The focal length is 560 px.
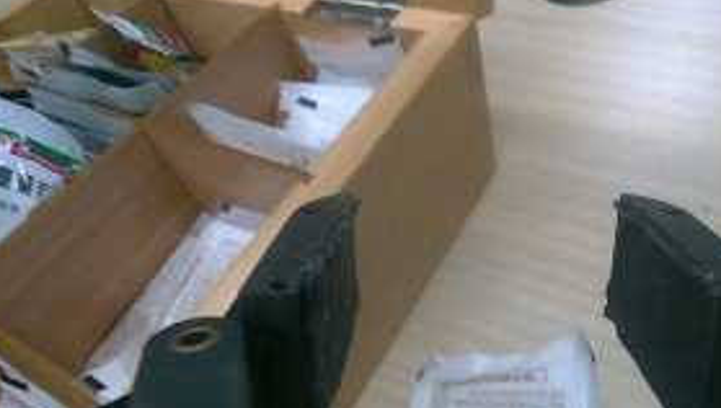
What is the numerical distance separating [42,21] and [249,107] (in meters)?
0.138

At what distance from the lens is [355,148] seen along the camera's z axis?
0.505 feet

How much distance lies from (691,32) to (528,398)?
0.209 metres

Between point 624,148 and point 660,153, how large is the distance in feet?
0.047

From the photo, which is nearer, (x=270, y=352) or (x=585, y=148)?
(x=270, y=352)

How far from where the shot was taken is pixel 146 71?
0.826ft

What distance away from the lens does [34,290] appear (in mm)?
174

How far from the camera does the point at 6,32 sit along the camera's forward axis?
27.7cm

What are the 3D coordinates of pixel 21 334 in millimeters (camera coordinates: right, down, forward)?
(-96, 38, 175)

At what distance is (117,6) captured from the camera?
28.1 cm

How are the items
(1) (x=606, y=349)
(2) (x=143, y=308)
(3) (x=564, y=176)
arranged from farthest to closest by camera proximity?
1. (3) (x=564, y=176)
2. (2) (x=143, y=308)
3. (1) (x=606, y=349)

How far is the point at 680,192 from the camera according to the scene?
201 millimetres

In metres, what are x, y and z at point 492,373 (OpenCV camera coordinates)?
(0.039, 0.050, 0.164)

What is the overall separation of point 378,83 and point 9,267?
0.413ft

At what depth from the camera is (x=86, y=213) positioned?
180 millimetres

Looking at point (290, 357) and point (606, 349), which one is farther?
point (606, 349)

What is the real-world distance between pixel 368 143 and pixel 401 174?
0.067 ft

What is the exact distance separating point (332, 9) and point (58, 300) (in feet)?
0.431

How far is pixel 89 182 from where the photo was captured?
179mm

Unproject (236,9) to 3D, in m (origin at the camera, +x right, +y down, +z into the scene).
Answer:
(-0.048, -0.078, 0.230)

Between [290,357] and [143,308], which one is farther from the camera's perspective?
[143,308]

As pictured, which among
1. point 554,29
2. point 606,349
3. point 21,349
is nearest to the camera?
point 21,349

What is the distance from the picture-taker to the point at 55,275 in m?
0.178
